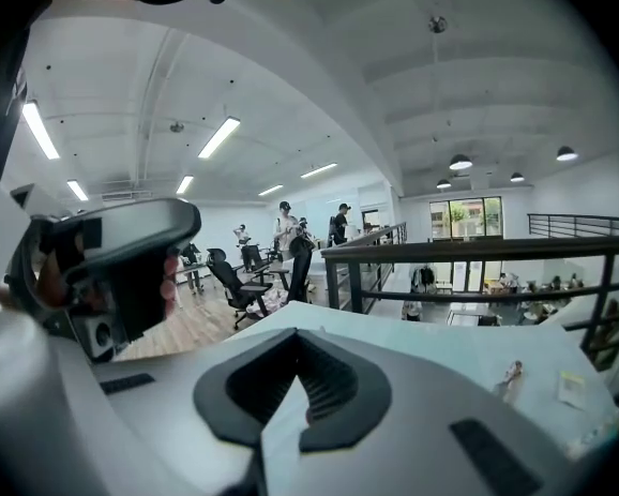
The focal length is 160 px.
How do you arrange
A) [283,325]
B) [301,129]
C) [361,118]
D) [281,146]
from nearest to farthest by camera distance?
[283,325]
[361,118]
[301,129]
[281,146]

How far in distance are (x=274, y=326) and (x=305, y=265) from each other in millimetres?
888

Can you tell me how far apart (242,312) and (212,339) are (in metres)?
0.709

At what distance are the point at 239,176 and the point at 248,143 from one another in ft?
6.669

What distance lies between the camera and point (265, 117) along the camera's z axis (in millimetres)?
2786

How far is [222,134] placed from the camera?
1.998m

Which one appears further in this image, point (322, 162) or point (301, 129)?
point (322, 162)

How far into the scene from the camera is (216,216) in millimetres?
5213

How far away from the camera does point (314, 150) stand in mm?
4604

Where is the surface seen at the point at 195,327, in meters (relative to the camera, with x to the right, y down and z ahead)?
(-1.868, 1.301, 2.136)

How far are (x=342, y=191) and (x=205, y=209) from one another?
4794 mm

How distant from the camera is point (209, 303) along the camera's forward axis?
3097 mm

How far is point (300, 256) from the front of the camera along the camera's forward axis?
1.308 m

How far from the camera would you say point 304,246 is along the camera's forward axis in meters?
1.440

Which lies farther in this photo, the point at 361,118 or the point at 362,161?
the point at 362,161

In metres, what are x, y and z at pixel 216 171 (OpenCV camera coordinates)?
(-3.053, -2.552, 4.626)

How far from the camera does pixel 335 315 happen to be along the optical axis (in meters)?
0.695
